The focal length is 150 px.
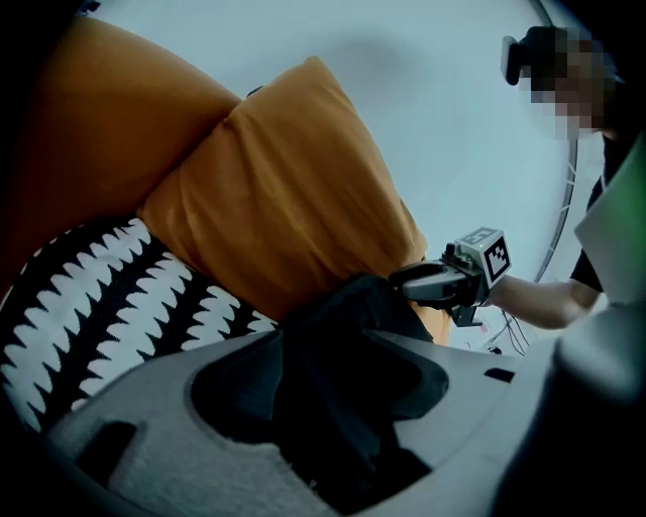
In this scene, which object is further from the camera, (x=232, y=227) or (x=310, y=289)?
(x=310, y=289)

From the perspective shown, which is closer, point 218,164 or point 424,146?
point 218,164

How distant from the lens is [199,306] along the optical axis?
12.9 cm

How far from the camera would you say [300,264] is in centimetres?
18.7

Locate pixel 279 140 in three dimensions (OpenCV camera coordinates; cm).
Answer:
(-5.1, -13.3, 14.6)

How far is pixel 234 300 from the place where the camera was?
0.16 meters

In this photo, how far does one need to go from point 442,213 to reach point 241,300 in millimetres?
805

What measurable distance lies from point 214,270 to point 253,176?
113 mm

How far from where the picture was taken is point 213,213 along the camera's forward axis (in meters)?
0.14

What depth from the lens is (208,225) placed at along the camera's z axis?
5.72 inches

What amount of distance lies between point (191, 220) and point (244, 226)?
66 millimetres

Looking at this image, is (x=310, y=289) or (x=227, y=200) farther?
(x=310, y=289)

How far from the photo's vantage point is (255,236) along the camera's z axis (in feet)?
0.53

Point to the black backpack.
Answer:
(342, 347)

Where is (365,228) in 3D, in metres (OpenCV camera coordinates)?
(0.060, -0.041, 0.213)

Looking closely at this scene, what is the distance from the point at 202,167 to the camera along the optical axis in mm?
135

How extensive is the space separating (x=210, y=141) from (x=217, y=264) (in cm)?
14.7

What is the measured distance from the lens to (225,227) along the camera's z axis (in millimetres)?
150
